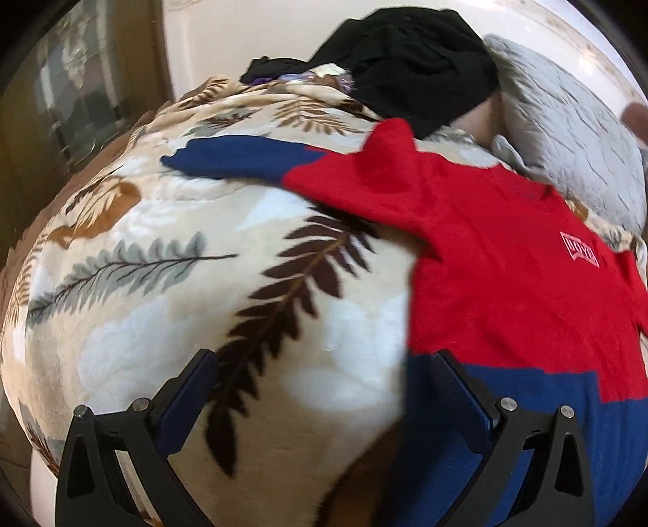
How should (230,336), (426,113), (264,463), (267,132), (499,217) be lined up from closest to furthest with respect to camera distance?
(264,463), (230,336), (499,217), (267,132), (426,113)

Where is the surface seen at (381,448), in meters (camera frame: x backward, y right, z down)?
(-0.101, 0.029, 0.085)

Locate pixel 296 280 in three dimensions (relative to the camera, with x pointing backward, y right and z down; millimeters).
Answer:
(-160, -17, 1)

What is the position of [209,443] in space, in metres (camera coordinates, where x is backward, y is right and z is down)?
(-0.098, -0.058, 0.084)

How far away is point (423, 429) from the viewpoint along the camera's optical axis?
0.326 feet

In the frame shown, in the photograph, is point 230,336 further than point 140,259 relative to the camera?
No

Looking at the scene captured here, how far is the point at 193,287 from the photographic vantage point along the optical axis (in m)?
0.155

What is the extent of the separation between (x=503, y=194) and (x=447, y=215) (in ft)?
0.482

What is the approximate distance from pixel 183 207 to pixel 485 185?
14.10 inches

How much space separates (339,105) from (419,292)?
1.355 ft

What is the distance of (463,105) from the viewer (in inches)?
14.78

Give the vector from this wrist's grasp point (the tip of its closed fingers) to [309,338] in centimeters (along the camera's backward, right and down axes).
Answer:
(-0.7, -0.7, -0.1)

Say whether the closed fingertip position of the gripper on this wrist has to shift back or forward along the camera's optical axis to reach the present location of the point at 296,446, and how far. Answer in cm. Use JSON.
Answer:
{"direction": "back", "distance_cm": 2.7}

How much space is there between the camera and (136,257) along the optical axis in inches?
6.61

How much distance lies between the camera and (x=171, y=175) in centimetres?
24.9

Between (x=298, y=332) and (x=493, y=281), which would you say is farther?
(x=493, y=281)

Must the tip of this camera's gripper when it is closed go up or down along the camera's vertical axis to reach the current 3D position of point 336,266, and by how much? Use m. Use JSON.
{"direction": "up", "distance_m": 0.043}

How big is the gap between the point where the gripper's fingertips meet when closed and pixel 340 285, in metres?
0.043

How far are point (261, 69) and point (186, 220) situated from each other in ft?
2.429

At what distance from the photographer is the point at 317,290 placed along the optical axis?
156mm

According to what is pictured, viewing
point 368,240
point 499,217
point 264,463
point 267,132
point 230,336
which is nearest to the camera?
point 264,463

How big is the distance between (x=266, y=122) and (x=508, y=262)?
15.54 inches

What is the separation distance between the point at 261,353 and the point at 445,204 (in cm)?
20.5

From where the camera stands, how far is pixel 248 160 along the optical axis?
237mm

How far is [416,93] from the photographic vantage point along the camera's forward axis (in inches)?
14.16

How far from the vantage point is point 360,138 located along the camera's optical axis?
1.073 feet

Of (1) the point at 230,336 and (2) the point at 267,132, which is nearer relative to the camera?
(1) the point at 230,336
